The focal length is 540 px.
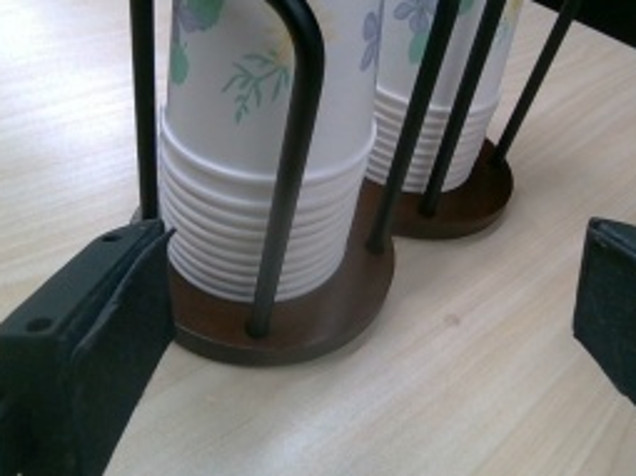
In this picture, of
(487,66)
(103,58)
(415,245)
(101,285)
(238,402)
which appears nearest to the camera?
(101,285)

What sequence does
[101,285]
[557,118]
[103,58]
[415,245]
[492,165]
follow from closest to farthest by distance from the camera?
[101,285], [415,245], [492,165], [103,58], [557,118]

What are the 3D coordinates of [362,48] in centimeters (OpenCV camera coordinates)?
(1.2, -5.2, 14.6)

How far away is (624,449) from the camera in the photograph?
0.625 ft

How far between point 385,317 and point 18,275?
141 millimetres

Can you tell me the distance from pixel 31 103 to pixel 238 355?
0.194 meters

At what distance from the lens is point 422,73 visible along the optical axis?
16.9cm

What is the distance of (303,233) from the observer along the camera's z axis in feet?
0.581

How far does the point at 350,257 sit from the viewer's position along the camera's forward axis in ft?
0.718

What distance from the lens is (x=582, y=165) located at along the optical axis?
0.319 meters

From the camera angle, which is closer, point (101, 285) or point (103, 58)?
point (101, 285)

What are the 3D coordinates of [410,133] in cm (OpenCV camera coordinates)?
(3.2, -3.6, 18.5)

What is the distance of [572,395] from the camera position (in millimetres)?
203

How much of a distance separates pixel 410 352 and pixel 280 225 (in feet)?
0.287

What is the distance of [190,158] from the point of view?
16.1 cm

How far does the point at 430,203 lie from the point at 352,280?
0.057 meters

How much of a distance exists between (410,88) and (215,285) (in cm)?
11.3

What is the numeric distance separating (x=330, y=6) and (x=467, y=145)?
13.4cm

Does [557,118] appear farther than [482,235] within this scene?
Yes

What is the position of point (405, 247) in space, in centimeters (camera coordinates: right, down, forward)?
(4.0, 0.4, 24.6)

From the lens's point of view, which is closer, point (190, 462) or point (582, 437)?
point (190, 462)

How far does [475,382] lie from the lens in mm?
201

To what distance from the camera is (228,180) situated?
16.0 centimetres
